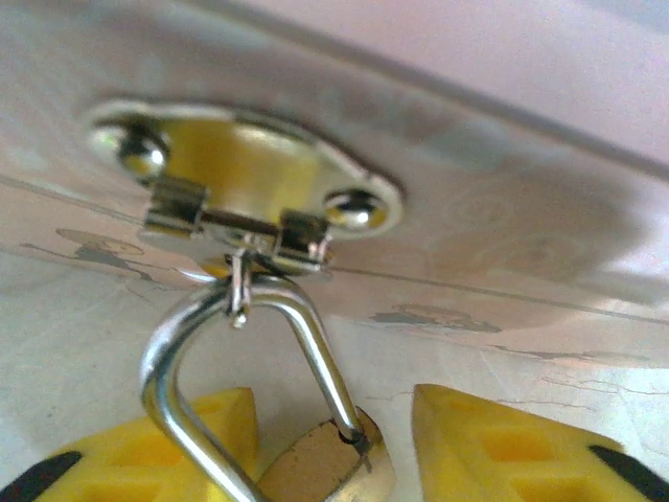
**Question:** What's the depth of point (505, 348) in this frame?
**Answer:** 4 inches

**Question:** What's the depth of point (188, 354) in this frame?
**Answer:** 4 inches

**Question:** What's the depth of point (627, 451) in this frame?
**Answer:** 5 inches

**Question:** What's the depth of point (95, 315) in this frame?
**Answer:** 4 inches

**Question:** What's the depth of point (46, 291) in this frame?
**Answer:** 4 inches

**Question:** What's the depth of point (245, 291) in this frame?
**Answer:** 2 inches

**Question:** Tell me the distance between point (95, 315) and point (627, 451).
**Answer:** 6 inches

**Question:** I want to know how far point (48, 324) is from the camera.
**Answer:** 3 inches

